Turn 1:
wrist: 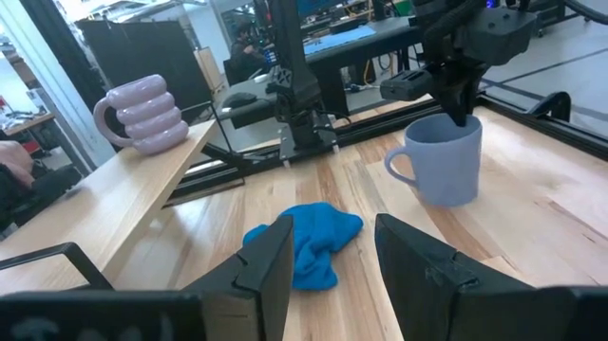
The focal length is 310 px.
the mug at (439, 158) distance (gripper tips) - 11 inches
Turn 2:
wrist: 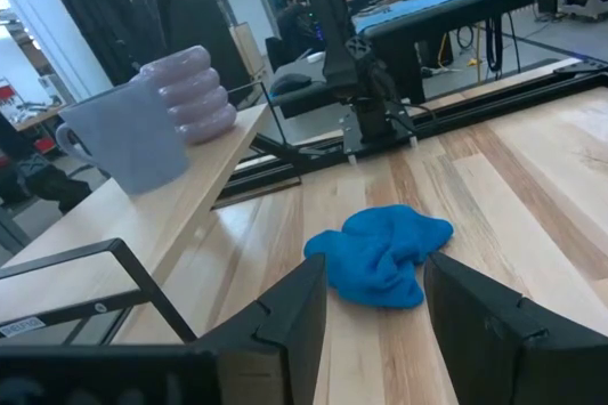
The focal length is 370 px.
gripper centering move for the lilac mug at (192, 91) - 7 inches left, then 1 inch up
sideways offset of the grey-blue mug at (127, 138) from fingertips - 8 inches left
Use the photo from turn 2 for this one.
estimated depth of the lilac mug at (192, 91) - 17 inches
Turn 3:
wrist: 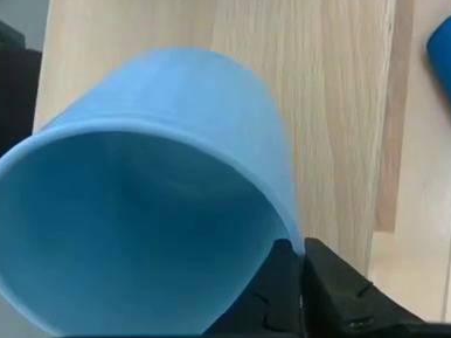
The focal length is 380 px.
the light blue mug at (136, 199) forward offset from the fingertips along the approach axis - 2 inches
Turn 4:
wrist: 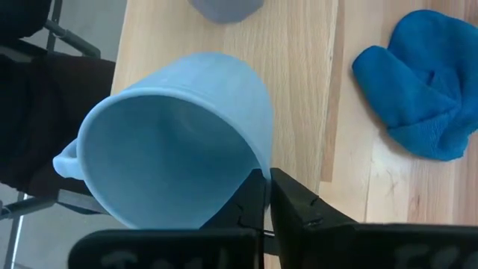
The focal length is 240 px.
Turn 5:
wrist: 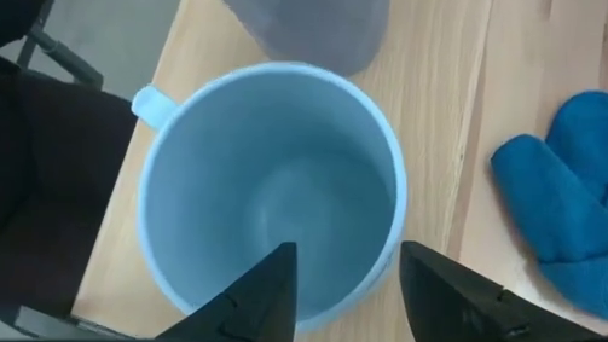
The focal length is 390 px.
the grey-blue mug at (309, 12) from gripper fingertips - 4 inches
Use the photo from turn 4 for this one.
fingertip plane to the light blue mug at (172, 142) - 2 inches
